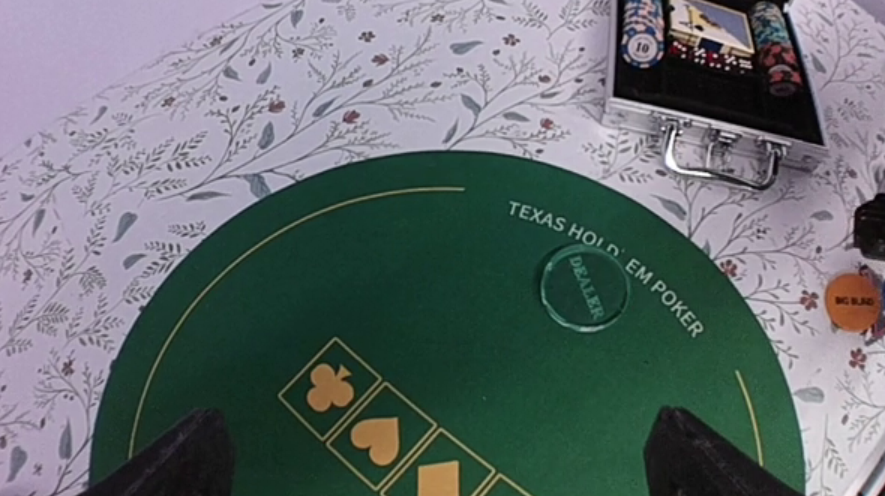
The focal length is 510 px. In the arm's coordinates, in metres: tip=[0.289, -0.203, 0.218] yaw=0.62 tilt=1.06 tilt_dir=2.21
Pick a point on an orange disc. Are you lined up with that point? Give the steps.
Orange disc: pixel (854, 303)
Going straight down, the gripper lands at: (454, 480)
Error right in the image ≈ 0.305 m
Error up in the image ≈ 0.082 m
Image right, in the arm's axes = (cos(yaw), sin(yaw)) = (cos(0.62), sin(0.62)) = (0.814, 0.581)
Image up, in the arm's axes = (-sin(yaw), cos(yaw)) = (-0.581, 0.814)
Move = error right × image right + error up × image up = 0.305 × (0.814, 0.581) + 0.082 × (-0.581, 0.814) = (0.201, 0.244) m
New position = tip + move = (0.289, -0.203) + (0.201, 0.244) = (0.490, 0.041) m
Length of the move = √(0.201² + 0.244²) = 0.316 m
Lined up (within 0.02 m)? 0.316 ≥ 0.02, so no
